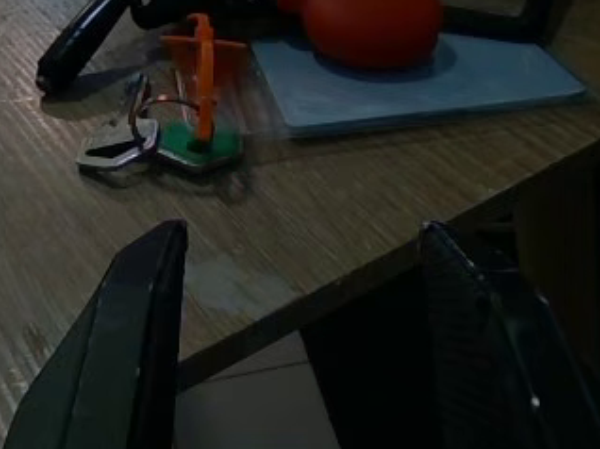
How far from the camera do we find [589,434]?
2.88 inches

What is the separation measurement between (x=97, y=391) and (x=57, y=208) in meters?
0.140

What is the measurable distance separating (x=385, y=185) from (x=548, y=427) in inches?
5.72

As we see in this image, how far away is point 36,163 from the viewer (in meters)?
0.218

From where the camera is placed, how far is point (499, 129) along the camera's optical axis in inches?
9.27

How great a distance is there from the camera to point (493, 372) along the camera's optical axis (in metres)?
0.080

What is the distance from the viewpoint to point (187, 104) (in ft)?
0.711

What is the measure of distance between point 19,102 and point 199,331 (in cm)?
11.4

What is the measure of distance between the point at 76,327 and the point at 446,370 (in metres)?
0.046

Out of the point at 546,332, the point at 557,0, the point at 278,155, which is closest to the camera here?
the point at 546,332

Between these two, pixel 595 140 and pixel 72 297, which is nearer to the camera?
pixel 72 297

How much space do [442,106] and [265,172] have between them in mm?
63

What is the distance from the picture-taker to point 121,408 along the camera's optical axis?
0.073 meters

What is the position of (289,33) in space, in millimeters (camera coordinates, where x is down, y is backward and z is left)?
(-69, -269, 4)

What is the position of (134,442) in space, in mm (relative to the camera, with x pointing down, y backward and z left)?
(20, -70, 15)

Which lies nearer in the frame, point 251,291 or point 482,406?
point 482,406

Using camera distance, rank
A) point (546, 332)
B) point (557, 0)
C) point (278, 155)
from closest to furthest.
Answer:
1. point (546, 332)
2. point (278, 155)
3. point (557, 0)

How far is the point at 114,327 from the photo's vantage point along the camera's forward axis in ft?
0.266

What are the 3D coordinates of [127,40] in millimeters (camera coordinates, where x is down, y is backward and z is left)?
(-68, -271, 64)

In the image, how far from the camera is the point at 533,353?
8.0 cm

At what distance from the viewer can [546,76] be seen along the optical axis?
25.3 cm

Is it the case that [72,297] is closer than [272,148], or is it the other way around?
[72,297]
